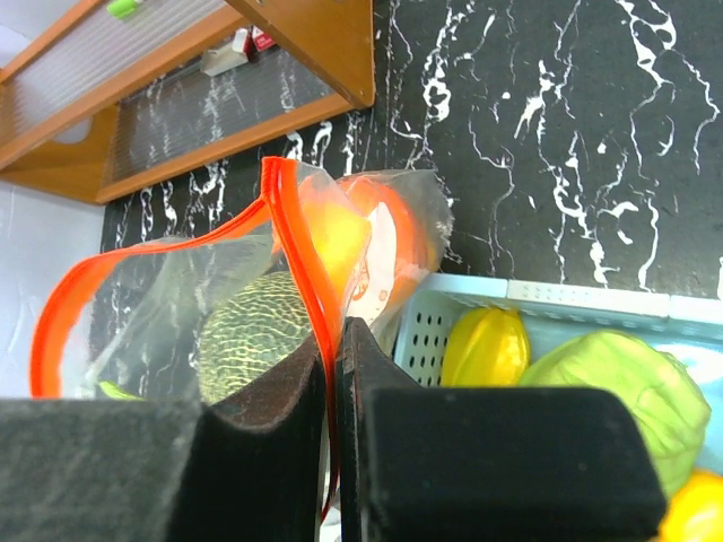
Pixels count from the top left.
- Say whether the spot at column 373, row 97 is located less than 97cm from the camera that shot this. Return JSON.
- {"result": true}
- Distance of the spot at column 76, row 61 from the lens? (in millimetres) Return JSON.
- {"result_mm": 469}
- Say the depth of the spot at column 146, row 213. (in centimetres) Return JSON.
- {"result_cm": 63.1}
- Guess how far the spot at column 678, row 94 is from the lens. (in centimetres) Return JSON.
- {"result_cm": 29.7}
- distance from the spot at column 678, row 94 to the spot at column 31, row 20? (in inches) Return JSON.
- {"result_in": 30.7}
